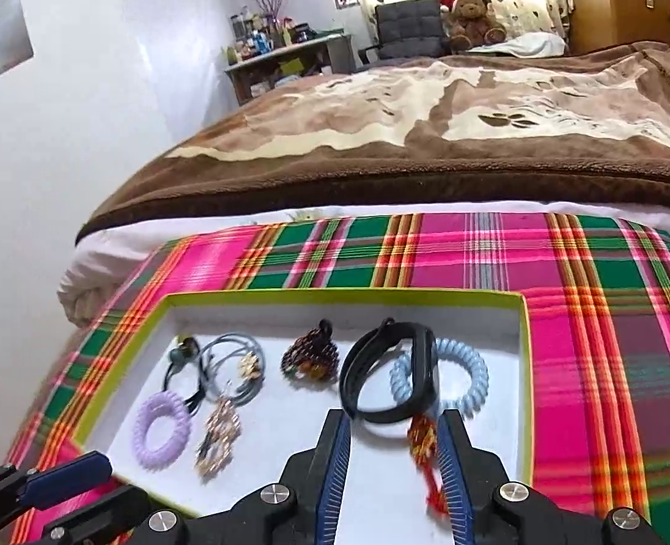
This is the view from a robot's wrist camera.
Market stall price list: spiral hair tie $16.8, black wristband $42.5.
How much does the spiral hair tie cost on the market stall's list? The spiral hair tie costs $16.8.
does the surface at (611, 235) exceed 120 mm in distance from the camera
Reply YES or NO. YES
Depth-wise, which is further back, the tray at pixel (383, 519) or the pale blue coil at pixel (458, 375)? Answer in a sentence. In terms of distance to the camera, between the tray at pixel (383, 519) and the pale blue coil at pixel (458, 375) the larger belongs to the pale blue coil.
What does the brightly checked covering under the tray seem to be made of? It seems to be made of woven fabric.
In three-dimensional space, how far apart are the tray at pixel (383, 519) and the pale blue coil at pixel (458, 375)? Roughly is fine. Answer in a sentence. A string stretched from the tray at pixel (383, 519) to the pale blue coil at pixel (458, 375) would measure 90 mm.
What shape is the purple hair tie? A coiled ring
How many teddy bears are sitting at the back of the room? There is one teddy bear.
